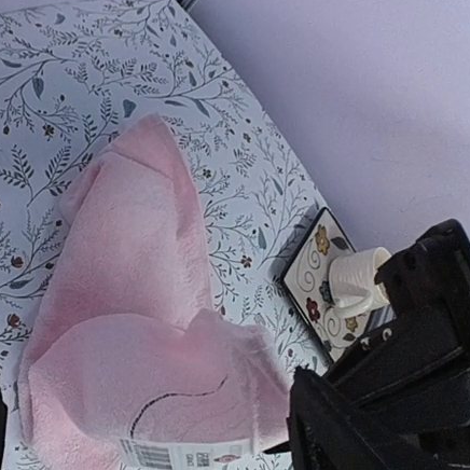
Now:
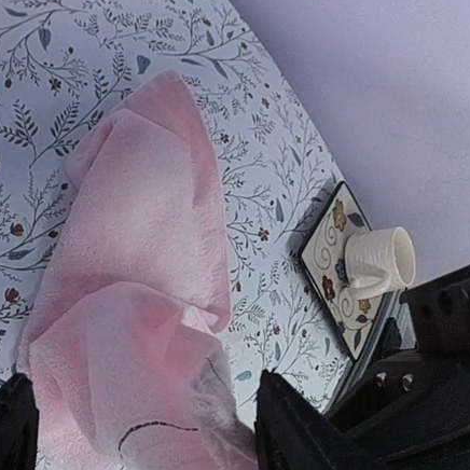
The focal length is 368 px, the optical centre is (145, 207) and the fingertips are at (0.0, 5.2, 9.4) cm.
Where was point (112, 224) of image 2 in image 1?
[102, 256]
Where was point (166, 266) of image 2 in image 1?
[152, 293]
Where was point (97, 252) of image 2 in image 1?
[89, 281]
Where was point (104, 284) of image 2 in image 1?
[96, 309]
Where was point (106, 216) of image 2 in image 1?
[96, 248]
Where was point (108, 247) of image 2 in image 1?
[99, 276]
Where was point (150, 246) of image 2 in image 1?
[137, 274]
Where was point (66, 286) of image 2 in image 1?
[61, 311]
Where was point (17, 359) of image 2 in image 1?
[18, 377]
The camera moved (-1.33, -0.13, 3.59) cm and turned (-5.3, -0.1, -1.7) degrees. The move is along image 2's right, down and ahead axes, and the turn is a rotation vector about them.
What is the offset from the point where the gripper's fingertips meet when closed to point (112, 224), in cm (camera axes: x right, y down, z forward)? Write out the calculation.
Match in image 1: (102, 256)
Lens distortion: too large to triangulate
Depth by eye ~ 30.5 cm
Right of the camera = (x - centre x) * depth / focal length = (112 - 145) * 30.5 / 368 = -2.7 cm
Down from the camera = (y - centre y) * depth / focal length = (224 - 207) * 30.5 / 368 = 1.4 cm
From the fingertips = (right, down, depth) - fingertips = (-2.7, 1.4, 30.5) - (0.0, 5.2, 9.4) = (-2.7, -3.8, 21.1) cm
Between the fingers? no
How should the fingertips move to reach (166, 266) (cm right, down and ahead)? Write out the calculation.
Match in image 1: (152, 293)
Lens distortion: small
With the camera's turn undone = (152, 293) rotated by (5.3, 0.1, 1.7) degrees = (151, 258)
Shift in x = 151 - 166 = -15 px
Pixels from centre = 151 - 145 = 6 px
Depth = (focal length * move right - pixels from centre * move ahead) / shift = (368 * (-1.33) - 6 * 3.59) / (-15) = (-489.44 - 21.54) / (-15) = -510.98 / (-15) = 34.1 cm
Right of the camera ~ 2.0 cm
Down from the camera ~ 5.6 cm
From the fingertips = (right, down, depth) - fingertips = (2.0, 5.6, 34.1) - (0.0, 5.2, 9.4) = (2.0, 0.4, 24.7) cm
Between the fingers? no
